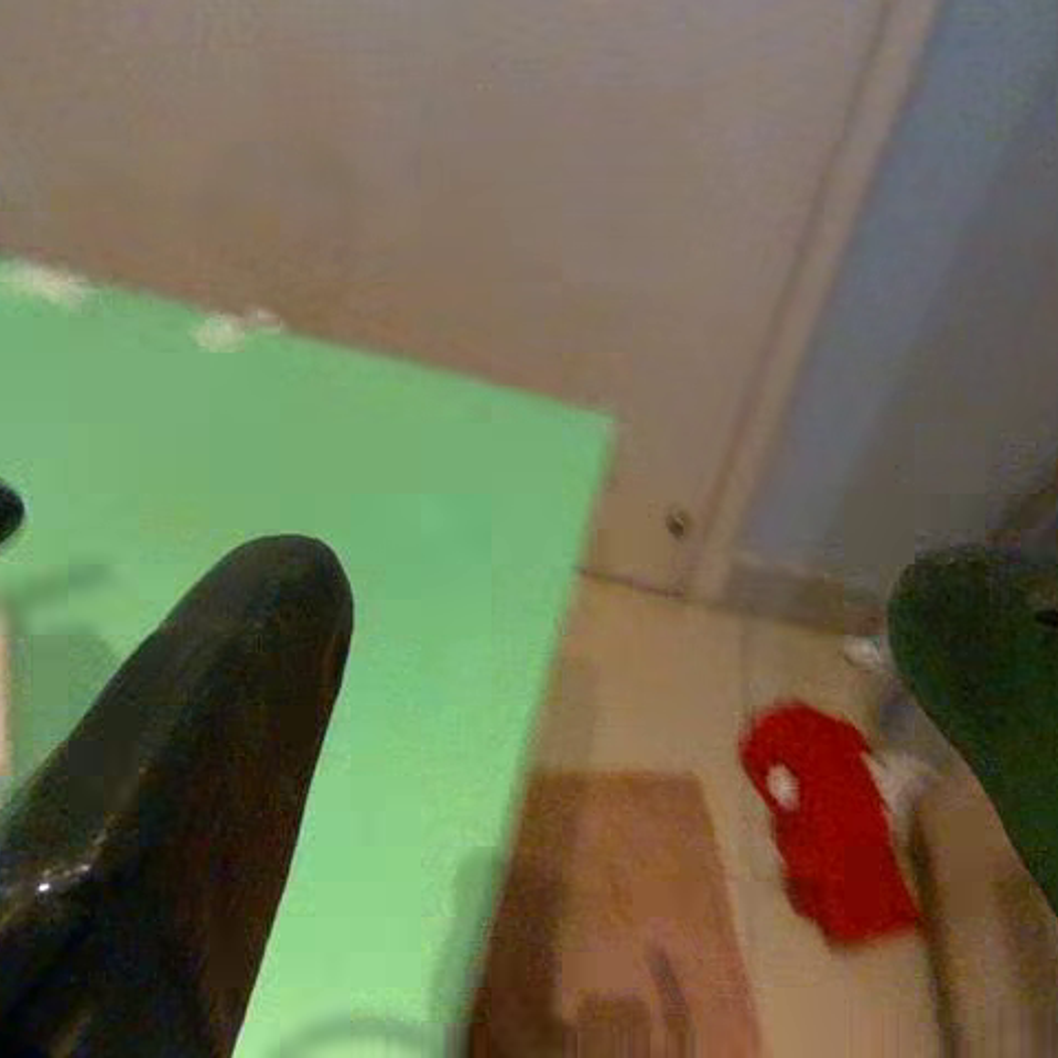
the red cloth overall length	24.5 centimetres.
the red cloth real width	11.5 centimetres.
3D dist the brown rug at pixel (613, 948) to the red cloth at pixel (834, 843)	24.7 centimetres.
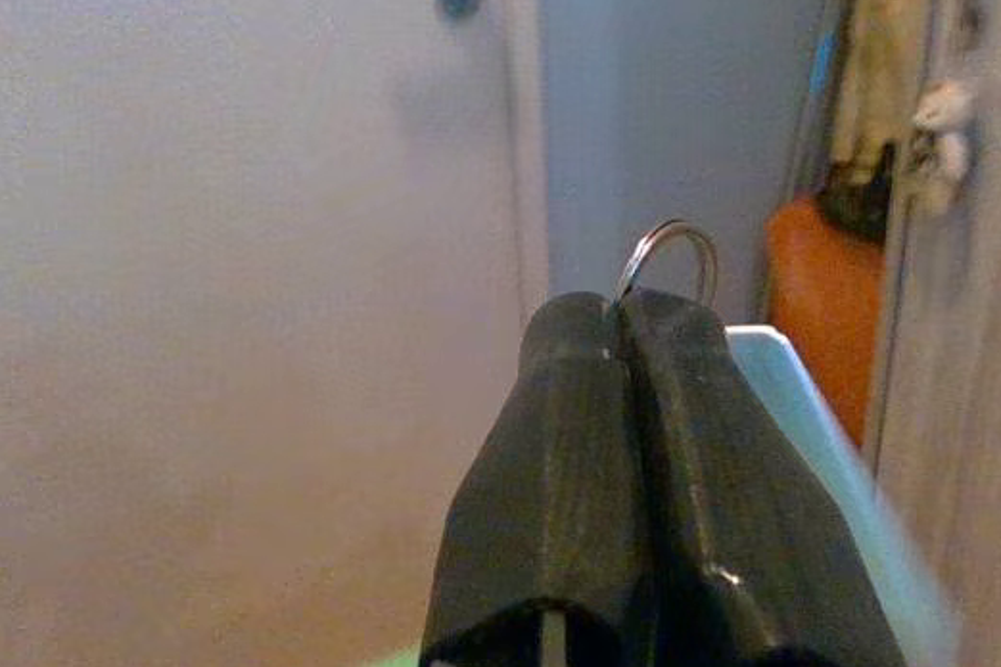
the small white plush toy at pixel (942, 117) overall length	11.3 centimetres.
